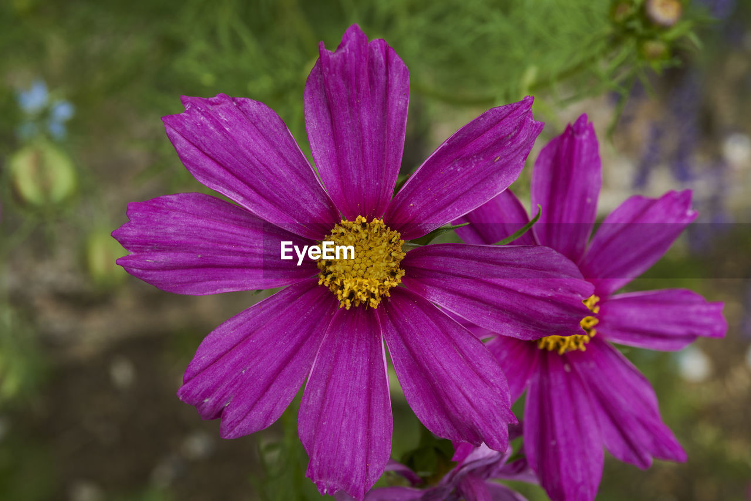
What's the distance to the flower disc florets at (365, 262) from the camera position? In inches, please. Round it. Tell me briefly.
The camera sees the flower disc florets at (365, 262) at a depth of 5 inches.
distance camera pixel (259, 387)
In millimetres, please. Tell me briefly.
From the viewpoint of this photo, pixel (259, 387) is 116 millimetres away.
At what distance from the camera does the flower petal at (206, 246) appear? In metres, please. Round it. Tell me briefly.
Seen from the camera, the flower petal at (206, 246) lies at a depth of 0.11 metres.
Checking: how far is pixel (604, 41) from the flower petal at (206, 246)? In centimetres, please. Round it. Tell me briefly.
Taking depth into account, pixel (604, 41) and the flower petal at (206, 246) are 10 centimetres apart.
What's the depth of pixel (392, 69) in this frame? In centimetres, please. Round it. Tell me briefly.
Seen from the camera, pixel (392, 69) lies at a depth of 11 centimetres.
